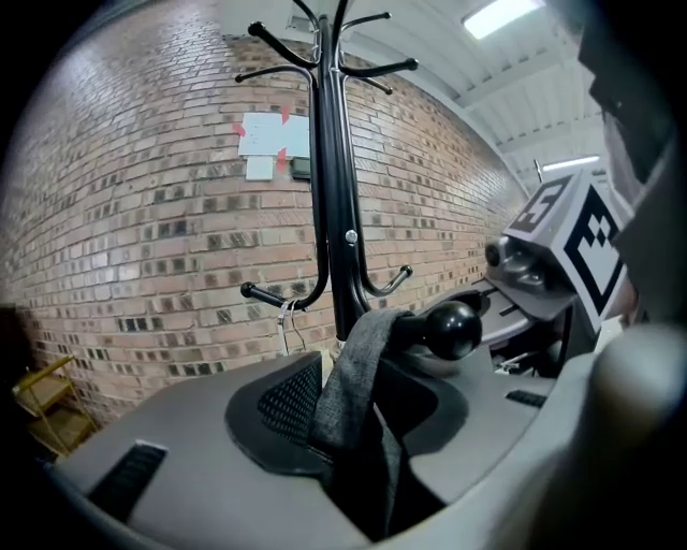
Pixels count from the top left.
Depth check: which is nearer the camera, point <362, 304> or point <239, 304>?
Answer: Point <362, 304> is nearer.
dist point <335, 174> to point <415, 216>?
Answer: approx 70.3 centimeters
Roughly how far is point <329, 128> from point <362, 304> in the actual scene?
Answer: My estimate is 21.3 centimeters.
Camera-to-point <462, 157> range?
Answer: The depth is 95.1 centimeters.
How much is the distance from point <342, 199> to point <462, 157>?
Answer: Best guess: 149.1 centimeters.
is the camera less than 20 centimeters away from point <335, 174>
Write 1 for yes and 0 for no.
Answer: 1
